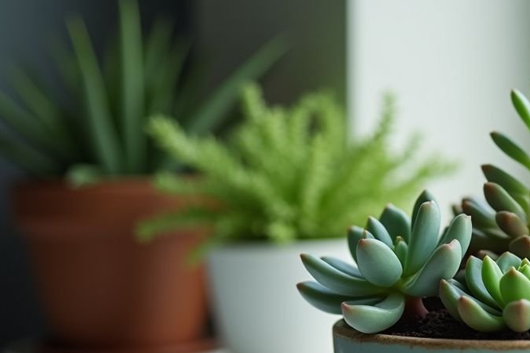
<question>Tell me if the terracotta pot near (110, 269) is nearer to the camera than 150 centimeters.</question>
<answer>yep</answer>
